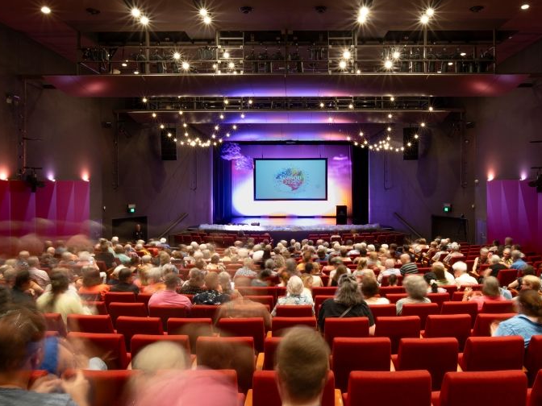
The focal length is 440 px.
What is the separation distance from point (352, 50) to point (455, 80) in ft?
10.1

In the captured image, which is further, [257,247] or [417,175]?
[417,175]

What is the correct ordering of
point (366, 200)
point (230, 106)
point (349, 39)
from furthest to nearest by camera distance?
point (366, 200) → point (230, 106) → point (349, 39)

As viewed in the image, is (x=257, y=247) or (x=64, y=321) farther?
(x=257, y=247)

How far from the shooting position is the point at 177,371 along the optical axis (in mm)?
2215

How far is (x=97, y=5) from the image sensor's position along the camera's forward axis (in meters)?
10.5

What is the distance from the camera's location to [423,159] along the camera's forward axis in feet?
69.7

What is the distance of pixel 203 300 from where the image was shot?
5455 mm

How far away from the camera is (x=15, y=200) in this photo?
12710 mm

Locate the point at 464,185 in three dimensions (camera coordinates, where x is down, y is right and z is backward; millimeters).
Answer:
(-744, 8180, -17895)

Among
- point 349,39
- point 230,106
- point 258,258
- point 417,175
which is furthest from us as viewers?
point 417,175

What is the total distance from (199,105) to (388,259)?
40.3ft

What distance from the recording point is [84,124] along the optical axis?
16.6m

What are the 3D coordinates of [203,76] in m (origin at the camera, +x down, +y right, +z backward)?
(-3.65, -1.90, -12.44)

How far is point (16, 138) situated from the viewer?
1303 cm

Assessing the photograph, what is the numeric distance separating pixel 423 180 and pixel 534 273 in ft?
43.5

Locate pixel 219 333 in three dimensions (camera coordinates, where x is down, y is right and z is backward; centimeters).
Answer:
(128, -49, -439)

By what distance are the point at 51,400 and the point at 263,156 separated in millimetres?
26865

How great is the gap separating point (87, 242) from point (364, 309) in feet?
41.0

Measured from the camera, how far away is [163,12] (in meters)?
11.0

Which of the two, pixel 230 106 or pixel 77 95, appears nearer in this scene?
pixel 77 95

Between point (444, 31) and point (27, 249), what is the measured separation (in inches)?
545

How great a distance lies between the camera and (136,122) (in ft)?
63.8
